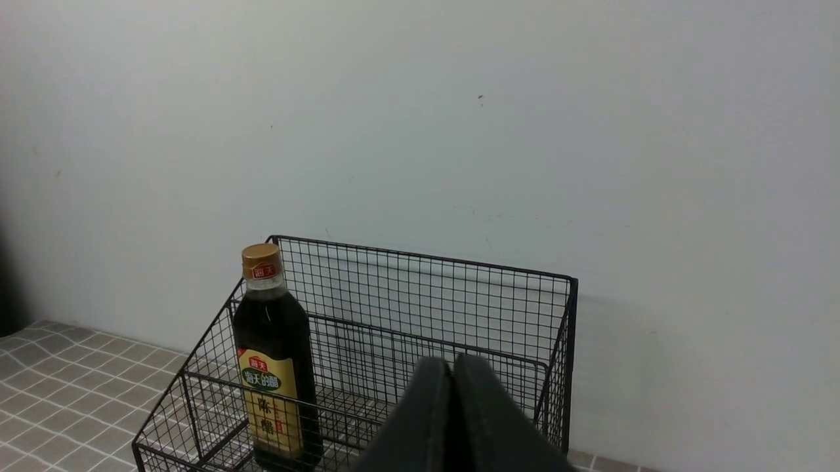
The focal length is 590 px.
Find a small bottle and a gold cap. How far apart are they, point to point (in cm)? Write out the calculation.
Small bottle: pixel (270, 316), depth ≈ 55.9 cm
Gold cap: pixel (260, 254), depth ≈ 55.2 cm
Gap in the image plane ≈ 5.9 cm
Depth gap = 55.9 - 55.2 = 0.7 cm
Straight-line distance = sqrt(gap in the image plane^2 + depth gap^2) = sqrt(5.9^2 + 0.7^2) = 5.9 cm
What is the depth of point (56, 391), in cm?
90.9
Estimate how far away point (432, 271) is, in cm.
69.5
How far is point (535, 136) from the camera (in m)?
0.58
